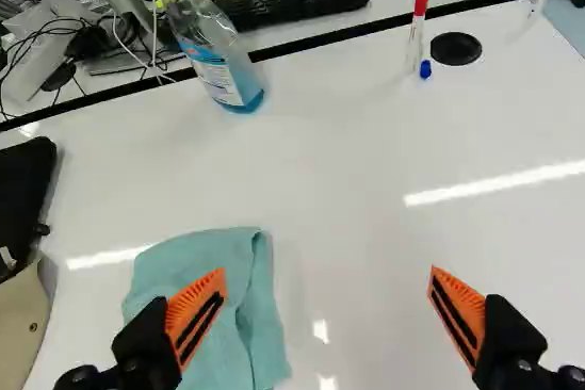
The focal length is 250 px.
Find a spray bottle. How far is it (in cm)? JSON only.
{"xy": [248, 92], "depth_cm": 41.9}
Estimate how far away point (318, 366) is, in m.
0.283
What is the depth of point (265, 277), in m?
0.320
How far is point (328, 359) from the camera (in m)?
0.284
